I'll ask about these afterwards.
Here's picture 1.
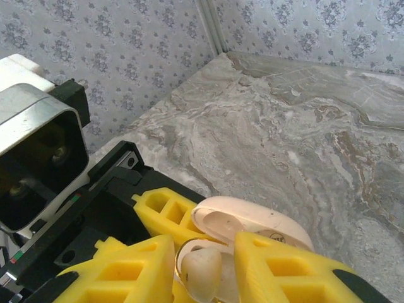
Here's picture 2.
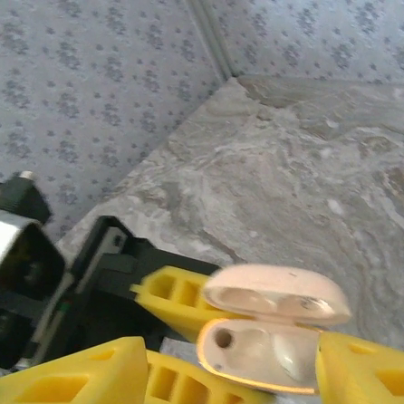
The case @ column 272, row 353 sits 0.034 m from the gripper's fingertips.
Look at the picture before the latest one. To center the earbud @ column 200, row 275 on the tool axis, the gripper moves 0.002 m to the left and 0.010 m down.
